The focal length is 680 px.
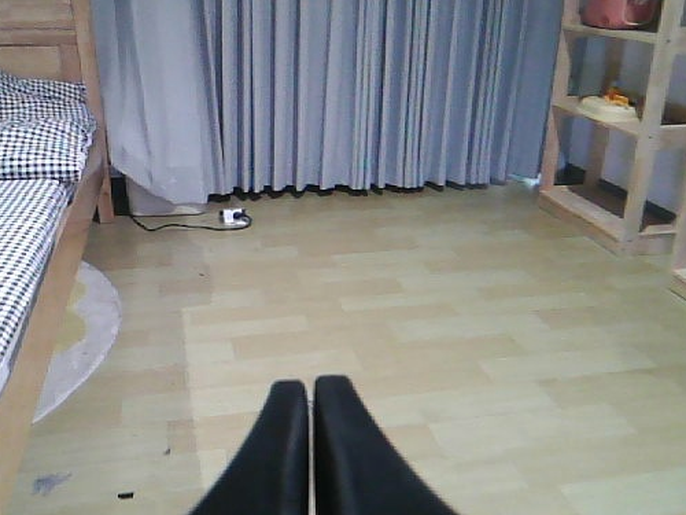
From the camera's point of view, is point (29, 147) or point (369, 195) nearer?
point (29, 147)

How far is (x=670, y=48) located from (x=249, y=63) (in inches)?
60.71

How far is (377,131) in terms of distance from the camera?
3023 mm

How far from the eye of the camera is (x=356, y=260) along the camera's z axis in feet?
7.812

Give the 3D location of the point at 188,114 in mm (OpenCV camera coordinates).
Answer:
(-593, -549, 2587)

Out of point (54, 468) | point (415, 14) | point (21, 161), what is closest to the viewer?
point (54, 468)

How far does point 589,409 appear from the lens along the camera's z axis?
177.6 centimetres

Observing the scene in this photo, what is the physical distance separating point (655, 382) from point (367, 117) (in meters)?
1.594

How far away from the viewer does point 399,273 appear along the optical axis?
7.534 ft

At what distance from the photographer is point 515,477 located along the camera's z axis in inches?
60.20

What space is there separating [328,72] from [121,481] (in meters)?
1.990

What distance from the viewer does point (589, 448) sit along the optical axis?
5.370ft

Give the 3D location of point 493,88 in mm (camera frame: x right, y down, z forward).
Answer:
(660, -744, 3049)

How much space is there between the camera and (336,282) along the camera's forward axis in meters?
2.212

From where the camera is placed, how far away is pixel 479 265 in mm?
2380

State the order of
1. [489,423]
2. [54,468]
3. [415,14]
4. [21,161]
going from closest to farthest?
1. [54,468]
2. [21,161]
3. [489,423]
4. [415,14]

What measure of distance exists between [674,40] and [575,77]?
77.4 centimetres

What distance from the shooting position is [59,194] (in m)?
1.508

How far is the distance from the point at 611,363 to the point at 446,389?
517 millimetres

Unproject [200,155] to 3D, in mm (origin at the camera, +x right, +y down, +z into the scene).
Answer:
(-562, -403, 2668)

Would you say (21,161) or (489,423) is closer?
(21,161)

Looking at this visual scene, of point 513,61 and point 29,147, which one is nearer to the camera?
point 29,147

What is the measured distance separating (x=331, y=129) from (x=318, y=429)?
290.2 cm
